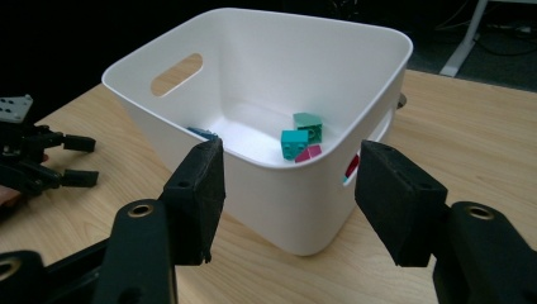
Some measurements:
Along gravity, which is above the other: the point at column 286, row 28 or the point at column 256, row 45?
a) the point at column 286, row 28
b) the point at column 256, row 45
a
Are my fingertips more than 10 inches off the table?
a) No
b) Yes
a
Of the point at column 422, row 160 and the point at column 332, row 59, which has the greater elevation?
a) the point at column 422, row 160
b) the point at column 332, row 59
b
